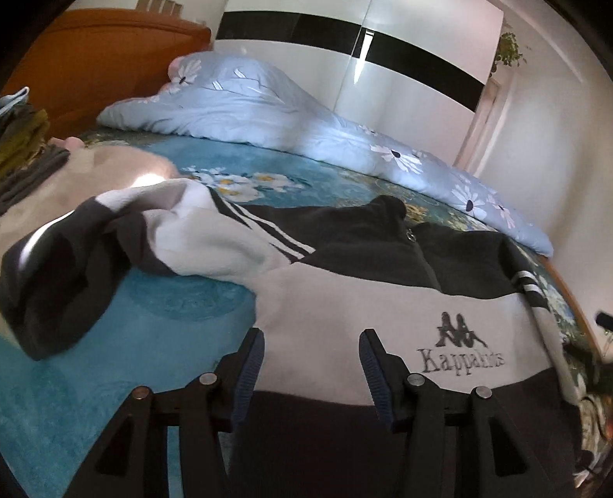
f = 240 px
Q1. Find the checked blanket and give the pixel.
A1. This image doesn't seem to have a checked blanket in it.

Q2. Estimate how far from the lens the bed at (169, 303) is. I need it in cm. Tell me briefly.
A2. Close to 16.5 centimeters.

